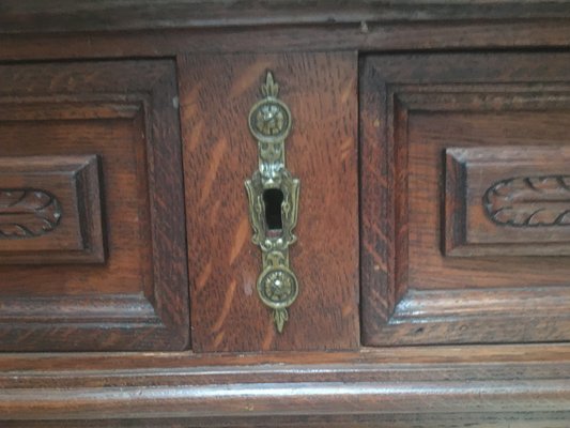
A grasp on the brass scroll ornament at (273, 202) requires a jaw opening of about two centimetres.
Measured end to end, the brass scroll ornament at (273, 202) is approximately twelve centimetres.
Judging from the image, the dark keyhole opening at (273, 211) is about two centimetres long.
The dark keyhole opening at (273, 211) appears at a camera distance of fifty-one centimetres.
